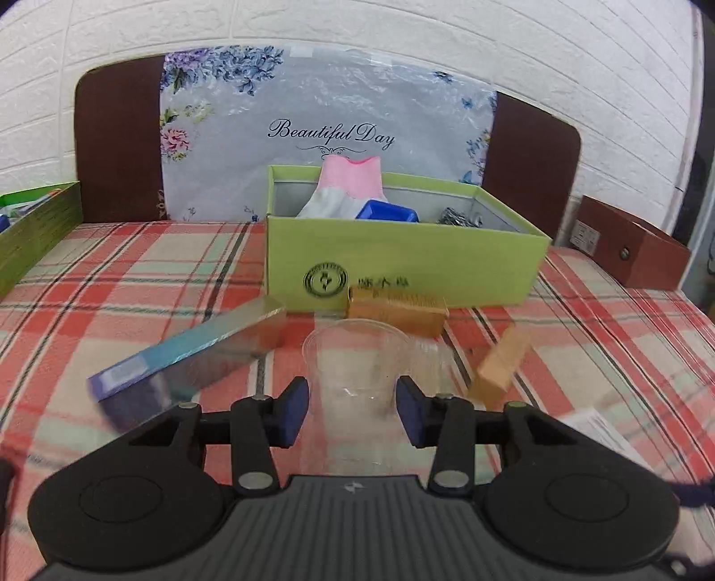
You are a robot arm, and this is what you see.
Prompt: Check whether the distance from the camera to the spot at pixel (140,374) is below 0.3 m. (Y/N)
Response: Y

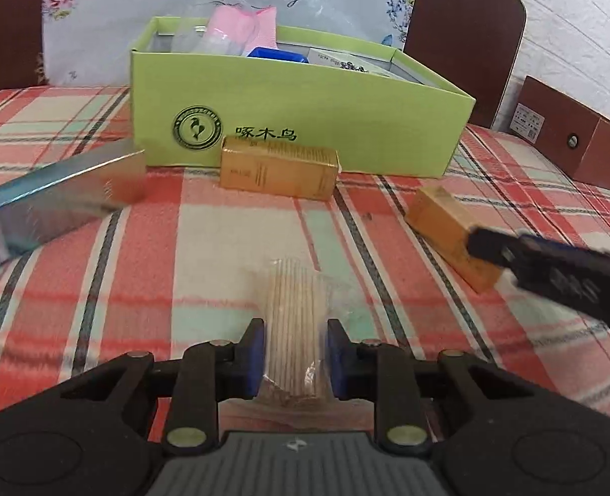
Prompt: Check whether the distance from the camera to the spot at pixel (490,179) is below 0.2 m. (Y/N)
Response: N

